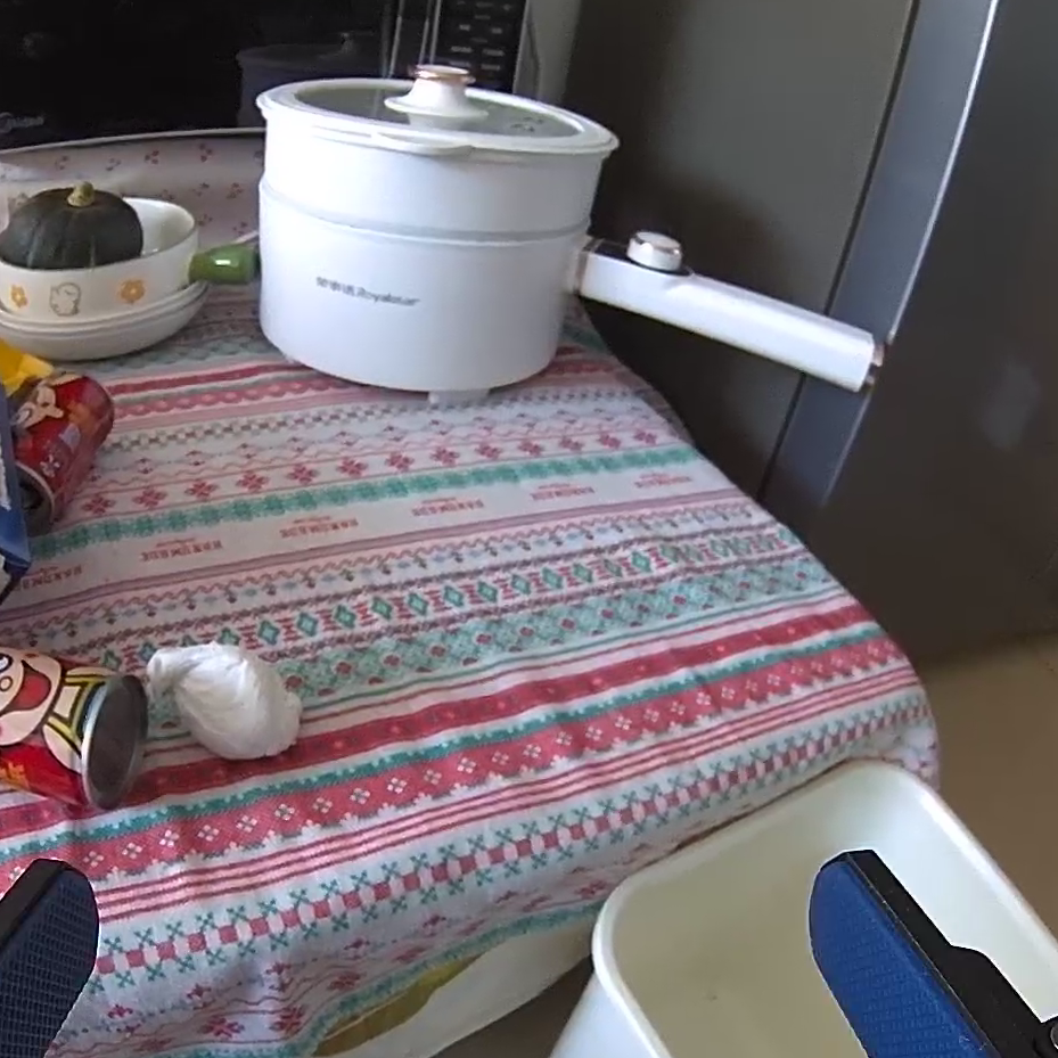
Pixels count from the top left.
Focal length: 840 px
Q: With the camera turned upside down around its lens axis, which side of the white wad near column 228, row 702 would the red can near column 24, row 722 be on, right or left?
A: Right
Q: If a cover slid in from the right edge of the image, would the white wad near column 228, row 702 be hidden after or before the red can near column 24, row 722?
A: Before
